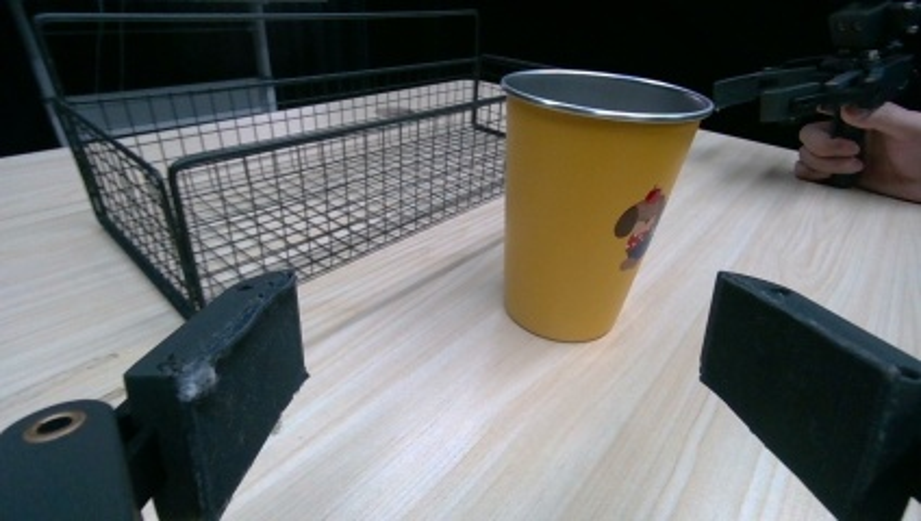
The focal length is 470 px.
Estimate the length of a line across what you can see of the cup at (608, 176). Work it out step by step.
Real size ≈ 12.4 cm
Opposite edges: (608, 74), (608, 331)
Size in pixels = 331 - 74 = 257 px
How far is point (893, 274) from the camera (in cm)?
30.2
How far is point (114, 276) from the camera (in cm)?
25.3
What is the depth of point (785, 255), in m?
0.317
